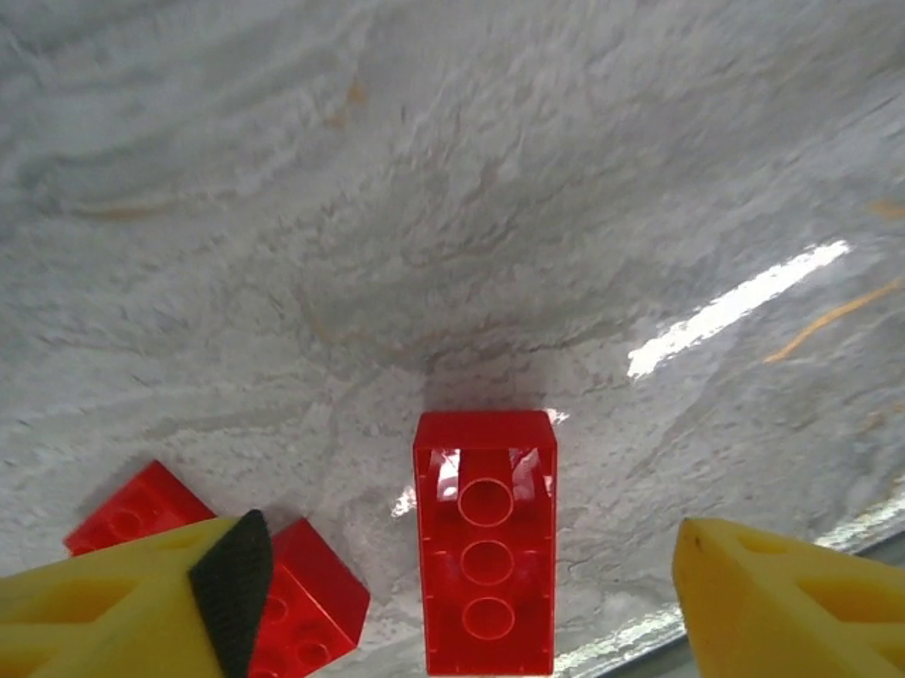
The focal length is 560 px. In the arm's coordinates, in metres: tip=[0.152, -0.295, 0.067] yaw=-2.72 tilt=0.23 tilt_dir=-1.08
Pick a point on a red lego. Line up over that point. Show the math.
Red lego: at (485, 465)
Going straight down, the gripper lands at: (469, 469)
Offset right in the picture: about 0.004 m
Offset up in the picture: about 0.001 m
Picture right, in the arm's axes = (cos(yaw), sin(yaw)) = (cos(-2.72), sin(-2.72)) = (-0.912, -0.409)
Picture up, in the arm's axes = (-sin(yaw), cos(yaw)) = (0.409, -0.912)
Move = offset right * picture right + offset up * picture up = 0.004 * (-0.912, -0.409) + 0.001 * (0.409, -0.912) = (-0.003, -0.003) m
Goal = tip + move = (0.152, -0.295) + (-0.003, -0.003) = (0.149, -0.298) m
Distance to move = sqrt((-0.003)^2 + (-0.003)^2) = 0.004 m
Lined up before the move (within 0.02 m)? 0.004 < 0.02, so yes
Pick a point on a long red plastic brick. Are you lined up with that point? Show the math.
Long red plastic brick: at (152, 504)
Going straight down, the gripper lands at: (469, 469)
Offset right in the picture: about -0.083 m
Offset up in the picture: about -0.019 m
Picture right, in the arm's axes = (cos(yaw), sin(yaw)) = (cos(-2.72), sin(-2.72)) = (-0.912, -0.409)
Picture up, in the arm's axes = (-sin(yaw), cos(yaw)) = (0.409, -0.912)
Move = offset right * picture right + offset up * picture up = -0.083 * (-0.912, -0.409) + (-0.019) * (0.409, -0.912) = (0.068, 0.051) m
Goal = tip + move = (0.152, -0.295) + (0.068, 0.051) = (0.220, -0.244) m
Distance to move = sqrt(0.068^2 + 0.051^2) = 0.085 m
Lined up (within 0.02 m)? 0.085 >= 0.02, so no
